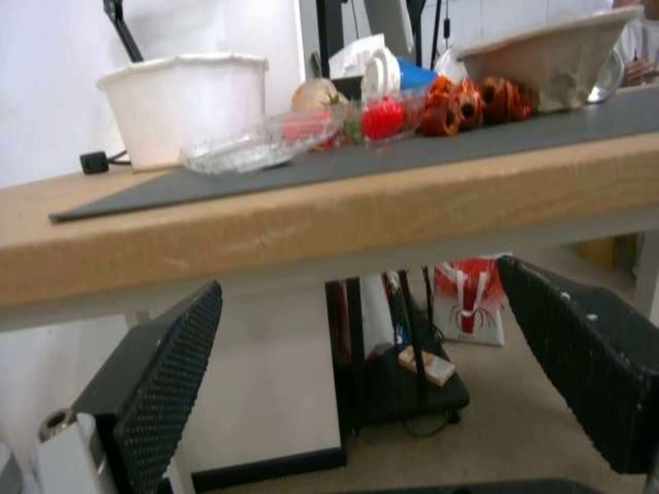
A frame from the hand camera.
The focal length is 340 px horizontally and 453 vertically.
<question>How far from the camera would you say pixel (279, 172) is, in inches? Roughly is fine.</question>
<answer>8 inches</answer>
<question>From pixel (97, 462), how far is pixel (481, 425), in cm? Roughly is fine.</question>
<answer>119 centimeters</answer>
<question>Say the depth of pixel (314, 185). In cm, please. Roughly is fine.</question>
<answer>18 centimeters</answer>
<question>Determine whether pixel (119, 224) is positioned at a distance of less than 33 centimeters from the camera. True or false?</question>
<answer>true</answer>
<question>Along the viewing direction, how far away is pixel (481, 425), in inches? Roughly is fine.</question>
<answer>42 inches</answer>
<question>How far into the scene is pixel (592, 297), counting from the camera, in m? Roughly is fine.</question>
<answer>0.08 meters</answer>
